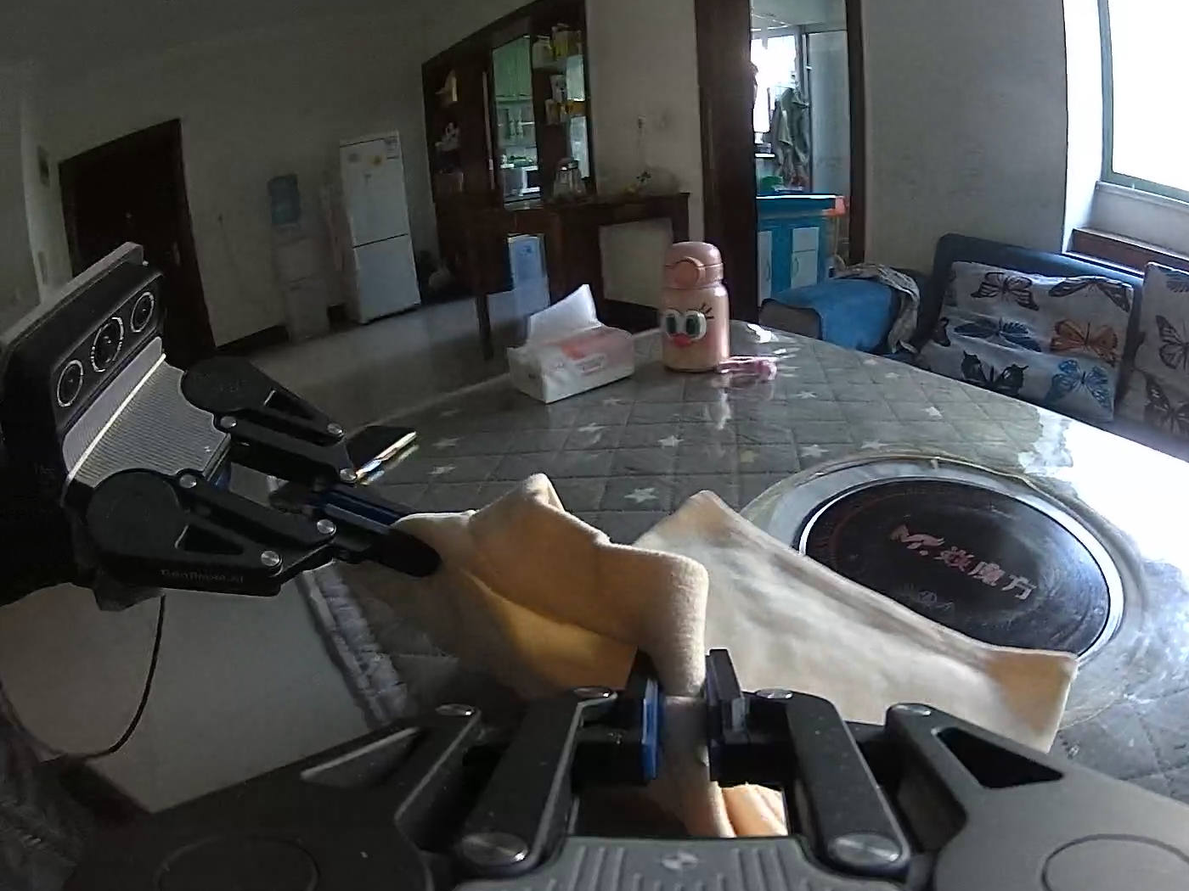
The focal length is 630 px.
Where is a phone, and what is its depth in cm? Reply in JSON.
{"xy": [382, 445], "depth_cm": 60.1}
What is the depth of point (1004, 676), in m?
0.31
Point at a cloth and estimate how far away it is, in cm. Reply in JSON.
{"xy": [849, 629], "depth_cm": 36.3}
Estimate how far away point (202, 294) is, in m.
3.54
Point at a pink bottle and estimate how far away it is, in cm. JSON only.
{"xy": [695, 311], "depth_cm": 71.1}
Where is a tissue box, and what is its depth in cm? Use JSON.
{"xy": [573, 361], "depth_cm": 68.6}
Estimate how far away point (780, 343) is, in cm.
86.5
